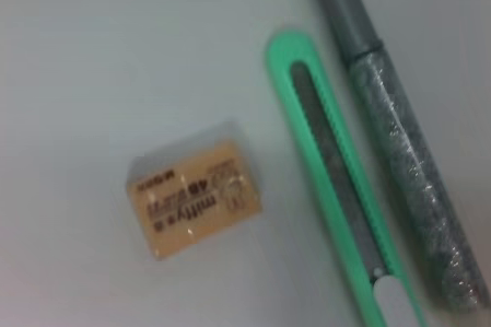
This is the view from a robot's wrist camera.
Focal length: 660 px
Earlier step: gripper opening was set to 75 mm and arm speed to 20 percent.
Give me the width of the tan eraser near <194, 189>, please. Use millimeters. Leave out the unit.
22
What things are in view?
Eraser, green utility knife, glittery grey pen
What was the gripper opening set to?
The gripper opening was set to 75 mm.
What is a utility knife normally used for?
Cutting paper or cardboard
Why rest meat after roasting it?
Resting lets the juices settle so the meat stays moist when cut.
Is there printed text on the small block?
Yes, there is
